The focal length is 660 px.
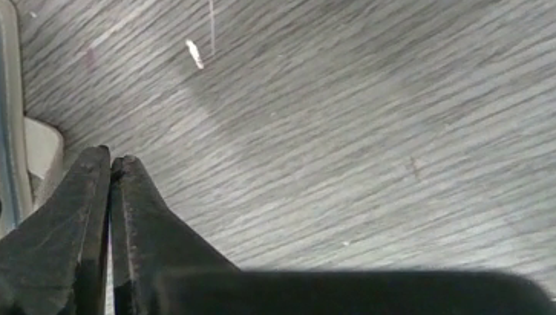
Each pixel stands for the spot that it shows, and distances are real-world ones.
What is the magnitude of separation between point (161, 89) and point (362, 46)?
5.7cm

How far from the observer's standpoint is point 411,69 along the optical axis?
0.159 m

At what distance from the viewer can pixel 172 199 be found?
204 mm

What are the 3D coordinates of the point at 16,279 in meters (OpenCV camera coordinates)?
(-0.031, 0.015, 0.076)

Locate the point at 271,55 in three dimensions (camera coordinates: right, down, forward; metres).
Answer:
(-0.002, -0.026, 0.168)

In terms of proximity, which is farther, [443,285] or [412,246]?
[412,246]

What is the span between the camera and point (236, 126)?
7.17 inches

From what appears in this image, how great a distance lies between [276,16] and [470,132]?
0.167 ft

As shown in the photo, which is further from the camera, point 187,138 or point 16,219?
point 16,219

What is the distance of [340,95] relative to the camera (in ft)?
0.551

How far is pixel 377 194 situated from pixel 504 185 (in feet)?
0.094

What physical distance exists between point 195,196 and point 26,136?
0.061 m

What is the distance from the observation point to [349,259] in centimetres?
19.1

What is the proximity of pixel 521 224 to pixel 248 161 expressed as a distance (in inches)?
2.60

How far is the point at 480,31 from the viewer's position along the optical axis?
5.91 inches

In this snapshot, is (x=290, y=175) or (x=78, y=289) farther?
(x=290, y=175)

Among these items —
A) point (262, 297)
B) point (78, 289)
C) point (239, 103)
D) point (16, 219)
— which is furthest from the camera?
point (16, 219)

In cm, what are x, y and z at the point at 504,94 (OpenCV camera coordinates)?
(4.7, -1.4, 15.6)

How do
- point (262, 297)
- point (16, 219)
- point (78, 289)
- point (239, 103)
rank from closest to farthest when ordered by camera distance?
1. point (262, 297)
2. point (78, 289)
3. point (239, 103)
4. point (16, 219)

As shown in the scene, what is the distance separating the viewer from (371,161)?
0.572 ft

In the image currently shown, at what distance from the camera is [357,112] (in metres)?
0.169

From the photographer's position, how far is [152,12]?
0.173m

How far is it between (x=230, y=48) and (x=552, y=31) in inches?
2.77
